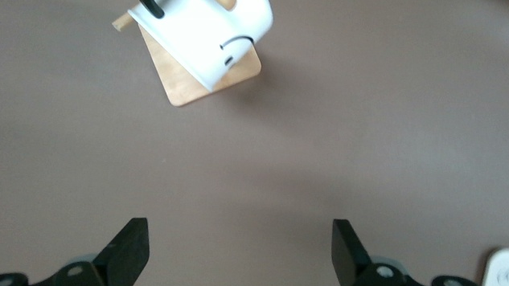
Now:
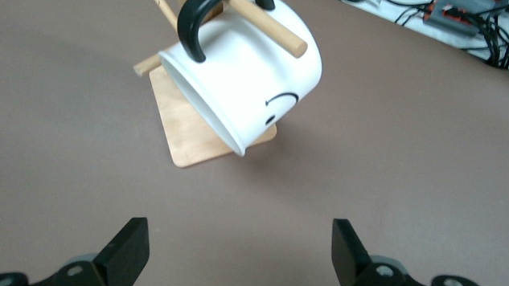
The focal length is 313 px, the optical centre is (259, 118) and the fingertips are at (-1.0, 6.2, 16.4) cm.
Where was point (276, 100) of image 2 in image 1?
[230, 44]
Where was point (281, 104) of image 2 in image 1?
[237, 46]
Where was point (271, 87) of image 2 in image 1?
[225, 33]
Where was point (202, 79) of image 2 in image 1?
[163, 33]
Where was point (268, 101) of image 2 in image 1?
[222, 45]
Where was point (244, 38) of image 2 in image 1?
out of view
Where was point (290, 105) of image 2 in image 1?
[246, 47]
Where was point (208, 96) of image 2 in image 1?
[170, 47]
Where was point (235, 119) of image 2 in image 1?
[195, 63]
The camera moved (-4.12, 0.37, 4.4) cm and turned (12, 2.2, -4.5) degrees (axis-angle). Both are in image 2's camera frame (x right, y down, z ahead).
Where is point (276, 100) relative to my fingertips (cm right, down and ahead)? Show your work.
Same point in image 1: (230, 44)
Lens distortion: small
Without the rotation = (230, 44) rotated by (-12, -2.2, 4.5) degrees = (222, 108)
Parallax in x = 222 - 276 = -54 px
Pixels from centre = 222 - 259 = -37 px
Depth = (focal length * move right - pixels from centre * move ahead) / parallax = (313 * (-4.12) - (-37) * 4.4) / (-54) = (-1289.56 - (-162.8)) / (-54) = -1126.76 / (-54) = 20.9 cm
Right of the camera = (x - centre x) * depth / focal length = (276 - 259) * 20.9 / 313 = 1.1 cm
Down from the camera = (y - centre y) * depth / focal length = (100 - 118) * 20.9 / 313 = -1.2 cm
From the fingertips = (right, down, depth) - fingertips = (1.1, -1.2, 20.9) - (-1.0, 6.2, 16.4) = (2.1, -7.4, 4.5) cm
Would the fingertips close on that exact spot? no
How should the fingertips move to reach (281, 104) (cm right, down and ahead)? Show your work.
Same point in image 1: (237, 46)
Lens distortion: small
Without the rotation = (237, 46) rotated by (-12, -2.2, 4.5) degrees = (229, 111)
Parallax in x = 229 - 281 = -52 px
Pixels from centre = 229 - 259 = -30 px
Depth = (focal length * move right - pixels from centre * move ahead) / parallax = (313 * (-4.12) - (-30) * 4.4) / (-52) = (-1289.56 - (-132)) / (-52) = -1157.56 / (-52) = 22.3 cm
Right of the camera = (x - centre x) * depth / focal length = (281 - 259) * 22.3 / 313 = 1.6 cm
Down from the camera = (y - centre y) * depth / focal length = (104 - 118) * 22.3 / 313 = -1.0 cm
From the fingertips = (right, down, depth) - fingertips = (1.6, -1.0, 22.3) - (-1.0, 6.2, 16.4) = (2.6, -7.2, 5.9) cm
Would the fingertips close on that exact spot? no
